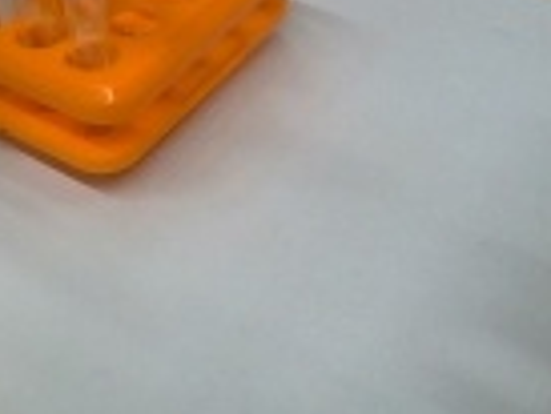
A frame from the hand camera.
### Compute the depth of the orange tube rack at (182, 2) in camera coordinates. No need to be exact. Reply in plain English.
It's roughly 31 cm from the lens.

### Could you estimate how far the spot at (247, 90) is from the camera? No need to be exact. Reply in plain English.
The camera is 34 cm from the spot at (247, 90).

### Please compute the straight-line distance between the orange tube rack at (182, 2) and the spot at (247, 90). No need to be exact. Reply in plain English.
About 5 cm apart.

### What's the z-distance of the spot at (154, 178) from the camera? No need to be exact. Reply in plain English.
Its depth is about 31 cm.

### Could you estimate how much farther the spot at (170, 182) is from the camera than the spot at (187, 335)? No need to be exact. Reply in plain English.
Estimated 4 cm.

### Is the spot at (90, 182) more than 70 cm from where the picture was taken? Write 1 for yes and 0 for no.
0

